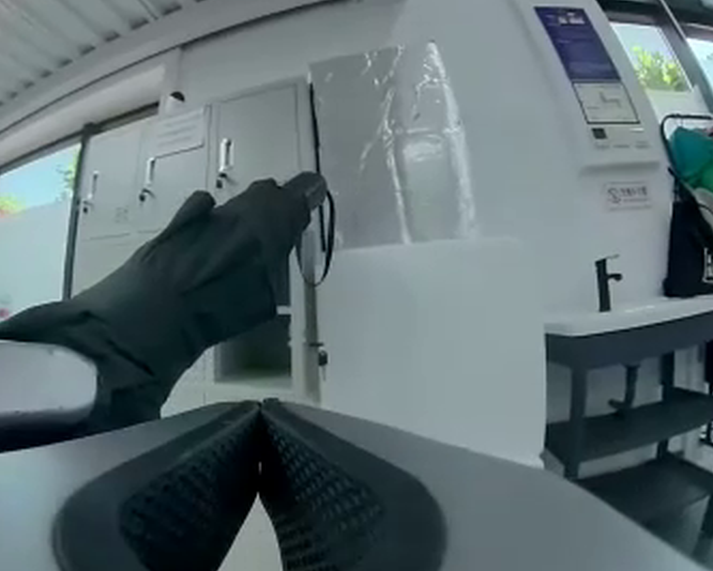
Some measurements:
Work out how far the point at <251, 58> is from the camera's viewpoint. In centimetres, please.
134cm.
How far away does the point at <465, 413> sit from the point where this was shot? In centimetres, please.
68cm.
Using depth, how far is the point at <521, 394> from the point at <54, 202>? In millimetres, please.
2860mm.
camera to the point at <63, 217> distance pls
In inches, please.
65in.
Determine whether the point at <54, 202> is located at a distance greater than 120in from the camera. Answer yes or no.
No.
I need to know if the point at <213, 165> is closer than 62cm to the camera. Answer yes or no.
No.
